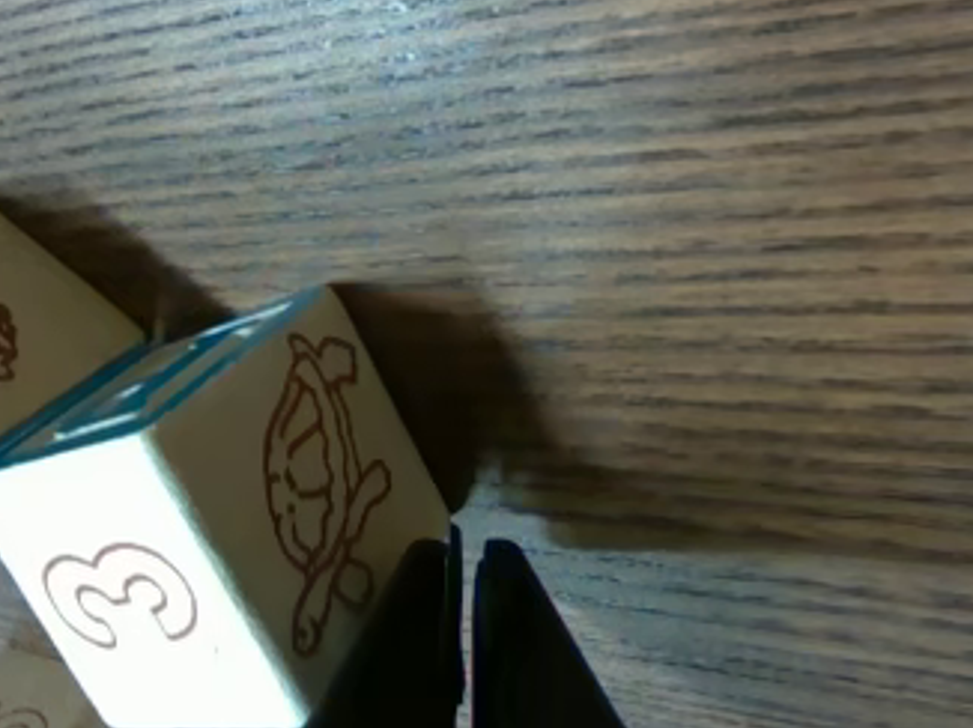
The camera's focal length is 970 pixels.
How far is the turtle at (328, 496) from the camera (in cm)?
8.7
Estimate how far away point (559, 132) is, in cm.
8.4
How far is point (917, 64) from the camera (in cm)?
7.0
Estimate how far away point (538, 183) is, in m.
0.087
